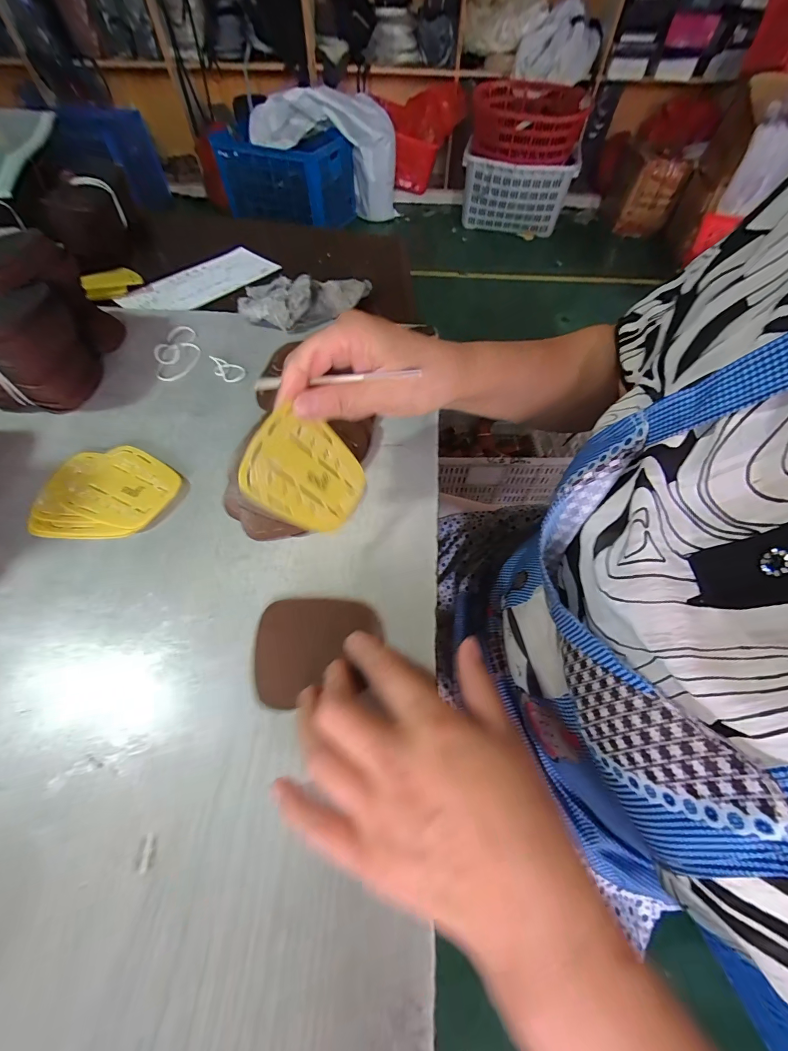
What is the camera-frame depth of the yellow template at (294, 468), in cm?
25.8
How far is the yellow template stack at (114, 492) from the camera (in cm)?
31.6
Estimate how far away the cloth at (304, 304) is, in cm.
47.2
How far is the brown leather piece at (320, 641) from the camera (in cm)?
25.8
